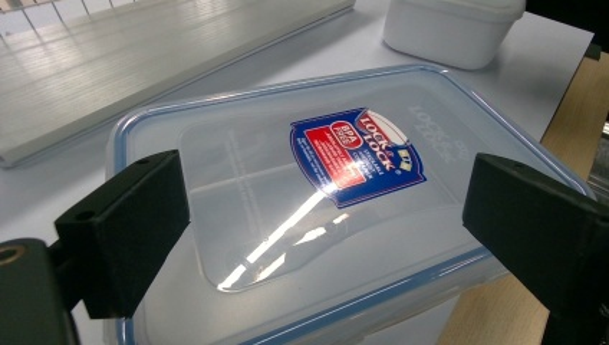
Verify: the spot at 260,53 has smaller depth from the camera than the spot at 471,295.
no
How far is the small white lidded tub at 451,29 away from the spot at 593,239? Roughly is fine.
roughly 30 centimetres
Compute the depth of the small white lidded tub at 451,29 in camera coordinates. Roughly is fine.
That's 30 centimetres.
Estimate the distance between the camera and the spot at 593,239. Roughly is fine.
The spot at 593,239 sits about 6 centimetres away.
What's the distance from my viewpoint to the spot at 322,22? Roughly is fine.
Close to 37 centimetres.
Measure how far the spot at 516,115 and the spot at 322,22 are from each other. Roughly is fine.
Just about 23 centimetres.
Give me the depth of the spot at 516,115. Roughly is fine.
I'd estimate 29 centimetres.
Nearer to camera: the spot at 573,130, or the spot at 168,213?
It's the spot at 168,213.
